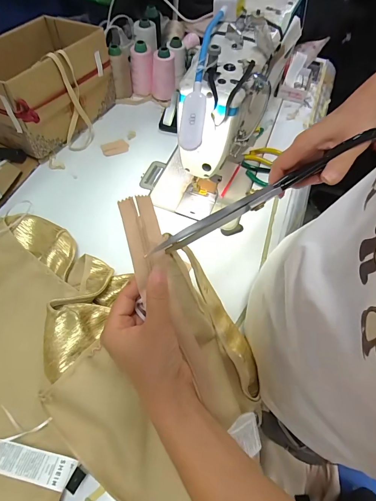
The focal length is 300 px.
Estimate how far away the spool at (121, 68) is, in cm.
68.2
